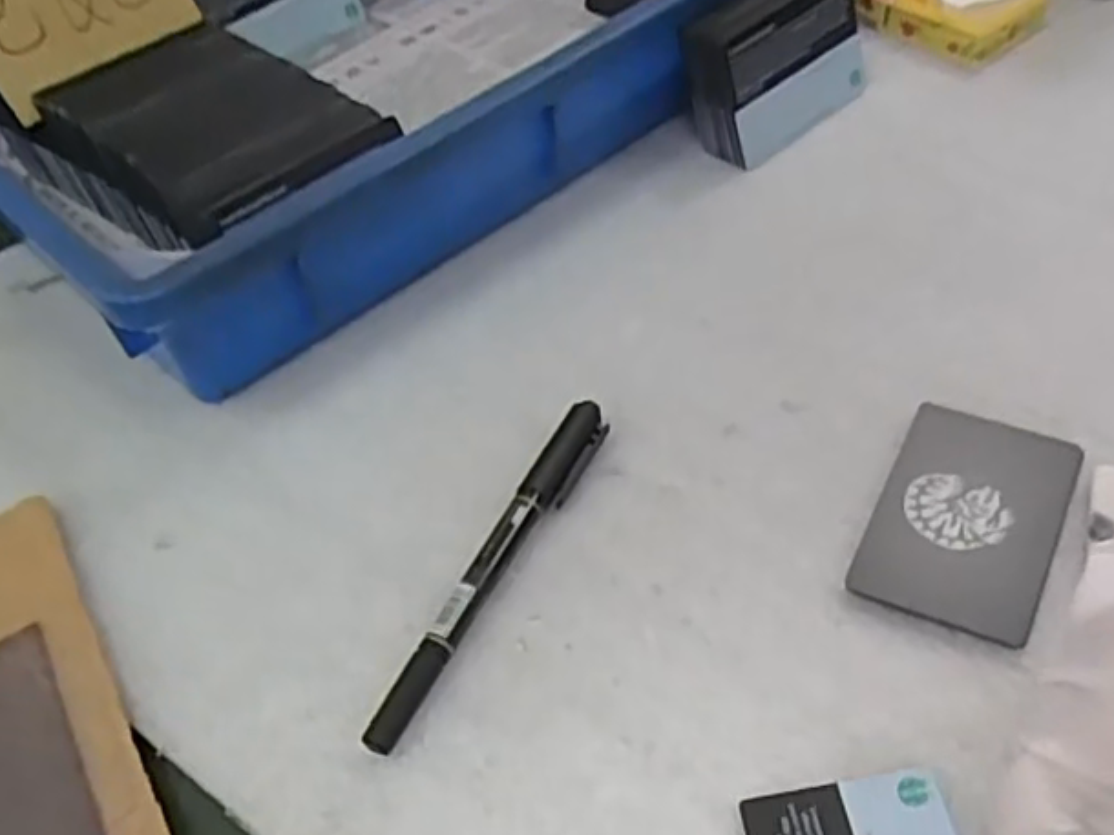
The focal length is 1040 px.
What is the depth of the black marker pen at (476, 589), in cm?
32.6
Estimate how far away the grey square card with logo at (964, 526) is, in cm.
33.1
